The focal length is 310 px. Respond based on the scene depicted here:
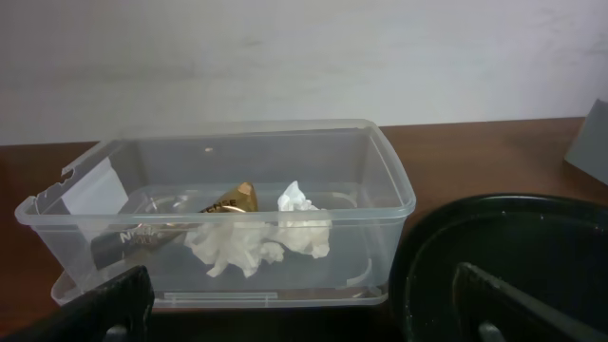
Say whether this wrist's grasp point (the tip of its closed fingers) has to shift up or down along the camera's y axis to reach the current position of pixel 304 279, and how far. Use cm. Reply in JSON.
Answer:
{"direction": "down", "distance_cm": 6.2}

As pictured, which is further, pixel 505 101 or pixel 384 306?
pixel 505 101

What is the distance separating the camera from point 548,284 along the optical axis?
290 millimetres

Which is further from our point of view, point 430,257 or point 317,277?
point 430,257

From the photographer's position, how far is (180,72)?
55.8cm

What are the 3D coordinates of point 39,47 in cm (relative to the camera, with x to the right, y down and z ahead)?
(-45.3, -21.3, 52.1)

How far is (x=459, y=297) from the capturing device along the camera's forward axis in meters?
0.092

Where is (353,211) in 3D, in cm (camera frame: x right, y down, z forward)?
(3.6, 2.9, 22.8)

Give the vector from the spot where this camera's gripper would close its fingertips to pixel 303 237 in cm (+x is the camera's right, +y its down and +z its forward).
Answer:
(0.0, 1.8, 14.5)

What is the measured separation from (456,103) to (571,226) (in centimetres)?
33.7

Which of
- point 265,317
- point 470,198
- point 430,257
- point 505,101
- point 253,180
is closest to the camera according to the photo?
point 265,317

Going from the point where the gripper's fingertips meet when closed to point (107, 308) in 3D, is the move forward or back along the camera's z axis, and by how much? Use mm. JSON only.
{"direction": "back", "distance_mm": 21}

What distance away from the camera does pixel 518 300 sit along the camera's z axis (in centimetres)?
6.9

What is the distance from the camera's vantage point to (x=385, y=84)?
595 millimetres

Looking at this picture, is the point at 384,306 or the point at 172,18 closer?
the point at 384,306

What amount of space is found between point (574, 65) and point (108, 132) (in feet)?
3.038

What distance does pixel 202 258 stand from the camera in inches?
10.01

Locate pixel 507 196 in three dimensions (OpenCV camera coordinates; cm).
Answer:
(25.0, 3.0, 37.7)

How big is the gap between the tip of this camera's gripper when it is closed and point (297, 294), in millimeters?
199

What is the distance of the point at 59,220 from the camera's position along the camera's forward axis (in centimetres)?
22.7

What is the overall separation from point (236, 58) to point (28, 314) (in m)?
0.451

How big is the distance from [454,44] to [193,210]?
1.758ft

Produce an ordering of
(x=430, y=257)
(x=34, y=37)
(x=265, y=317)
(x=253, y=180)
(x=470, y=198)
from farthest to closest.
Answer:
(x=34, y=37)
(x=253, y=180)
(x=470, y=198)
(x=430, y=257)
(x=265, y=317)

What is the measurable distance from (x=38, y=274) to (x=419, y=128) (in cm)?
62.6

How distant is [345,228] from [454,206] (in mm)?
200

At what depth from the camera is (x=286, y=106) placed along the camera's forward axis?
60.5 cm

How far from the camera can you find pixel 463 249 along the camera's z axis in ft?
1.089
